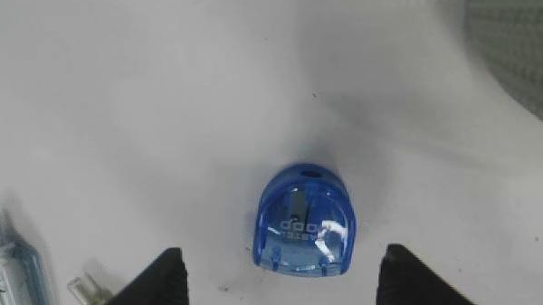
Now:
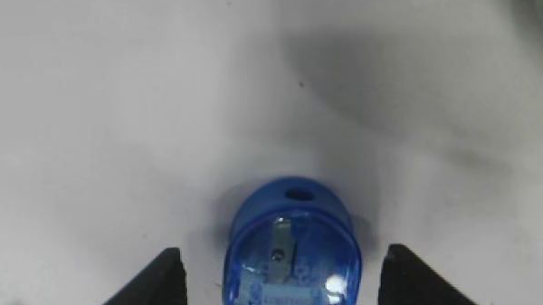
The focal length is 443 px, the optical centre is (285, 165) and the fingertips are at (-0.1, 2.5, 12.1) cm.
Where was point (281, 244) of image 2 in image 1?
[297, 209]
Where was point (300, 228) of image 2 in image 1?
[311, 196]
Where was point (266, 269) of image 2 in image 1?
[286, 226]
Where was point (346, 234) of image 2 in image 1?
[345, 203]
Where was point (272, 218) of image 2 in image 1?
[290, 188]
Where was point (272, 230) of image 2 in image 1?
[290, 198]
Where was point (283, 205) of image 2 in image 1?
[299, 179]
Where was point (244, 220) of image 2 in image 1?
[271, 191]
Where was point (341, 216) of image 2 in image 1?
[342, 190]
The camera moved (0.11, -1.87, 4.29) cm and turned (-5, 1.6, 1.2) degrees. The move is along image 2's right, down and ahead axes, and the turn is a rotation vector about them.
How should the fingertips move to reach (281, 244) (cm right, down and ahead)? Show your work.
Match in image 1: (297, 209)
Lens distortion: small
Corrected for the turn = (297, 209) rotated by (5, -1.6, -1.2) degrees = (285, 170)
Shift in y = 170 - 244 = -74 px
Pixels from centre = 170 - 165 = 5 px
Depth = (focal length * move down - pixels from centre * move ahead) / shift = (443 * (-1.87) - 5 * 4.29) / (-74) = (-828.41 - 21.45) / (-74) = -849.86 / (-74) = 11.5 cm
Right of the camera = (x - centre x) * depth / focal length = (281 - 285) * 11.5 / 443 = -0.1 cm
Down from the camera = (y - centre y) * depth / focal length = (244 - 165) * 11.5 / 443 = 2.1 cm
From the fingertips = (right, down, depth) - fingertips = (-0.1, 2.1, 11.5) - (-0.1, 2.5, 12.1) = (0.0, -0.4, -0.6) cm
Between the fingers? yes
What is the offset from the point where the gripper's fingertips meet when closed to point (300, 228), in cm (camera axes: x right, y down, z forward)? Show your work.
Match in image 1: (311, 196)
Lens distortion: small
Corrected for the turn = (311, 196) rotated by (5, -1.6, -1.2) degrees = (299, 157)
Shift in y = 157 - 228 = -71 px
Pixels from centre = 157 - 165 = -8 px
Depth = (focal length * move down - pixels from centre * move ahead) / shift = (443 * (-1.87) - (-8) * 4.29) / (-71) = (-828.41 - (-34.32)) / (-71) = -794.09 / (-71) = 11.2 cm
Right of the camera = (x - centre x) * depth / focal length = (300 - 285) * 11.2 / 443 = 0.4 cm
Down from the camera = (y - centre y) * depth / focal length = (228 - 165) * 11.2 / 443 = 1.6 cm
From the fingertips = (right, down, depth) - fingertips = (0.4, 1.6, 11.2) - (-0.1, 2.5, 12.1) = (0.5, -0.9, -0.9) cm
Between the fingers? maybe
